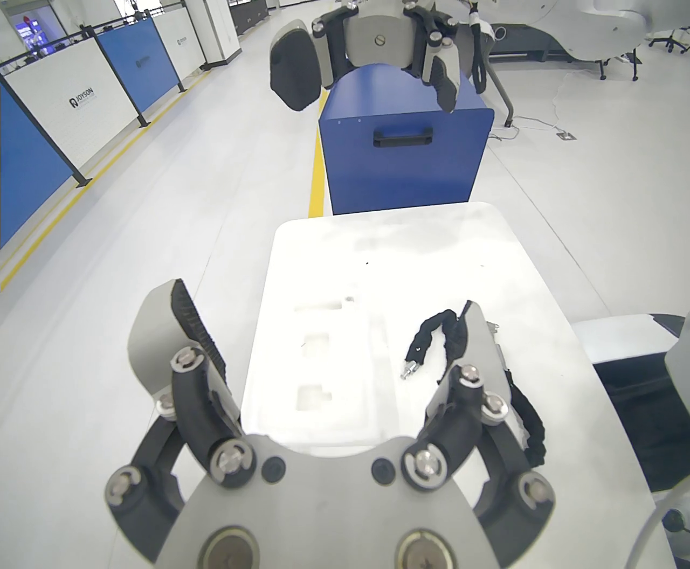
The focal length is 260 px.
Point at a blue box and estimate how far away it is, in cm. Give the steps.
Location: (377, 109)
Opposite edges: (322, 142), (491, 126)
Span in pixels = sqrt((491 - 322)^2 + (142 - 126)^2) = 170 px
True span: about 40.6 cm
Distance = focal length * true span / span in pixels = 260 * 40.6 / 170 = 62.1 cm
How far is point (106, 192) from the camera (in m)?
2.372
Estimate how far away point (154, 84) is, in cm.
359.5
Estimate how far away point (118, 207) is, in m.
2.144
